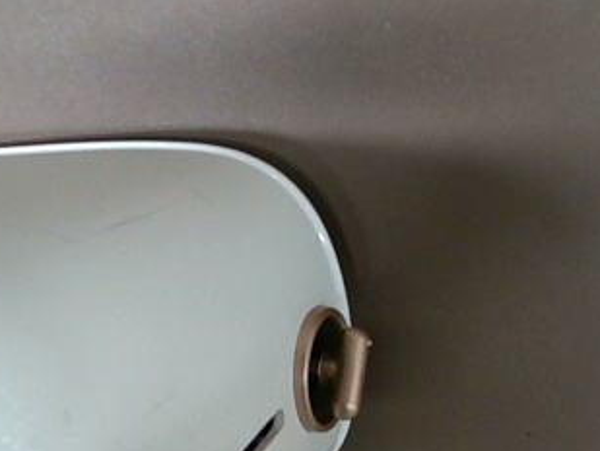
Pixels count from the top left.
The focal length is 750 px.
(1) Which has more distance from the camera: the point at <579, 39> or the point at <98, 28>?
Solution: the point at <98, 28>
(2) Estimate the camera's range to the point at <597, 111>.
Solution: approximately 22.1 cm
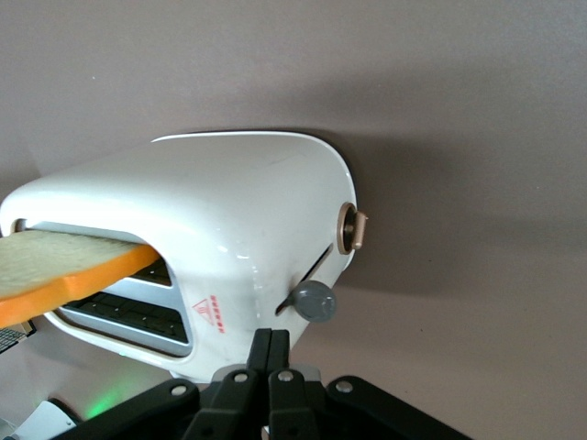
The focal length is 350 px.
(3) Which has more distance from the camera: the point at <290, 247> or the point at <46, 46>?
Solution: the point at <46, 46>
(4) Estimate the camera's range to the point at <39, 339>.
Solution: approximately 73.0 cm
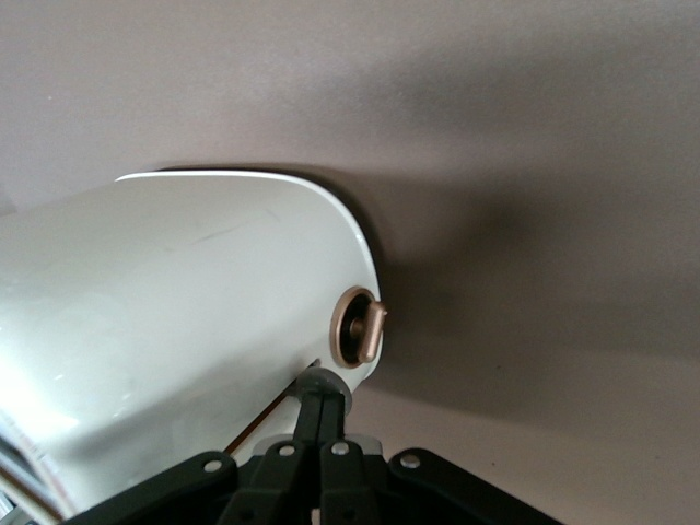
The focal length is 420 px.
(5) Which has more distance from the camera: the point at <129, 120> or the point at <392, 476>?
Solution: the point at <129, 120>
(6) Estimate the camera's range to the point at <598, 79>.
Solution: approximately 14.9 cm
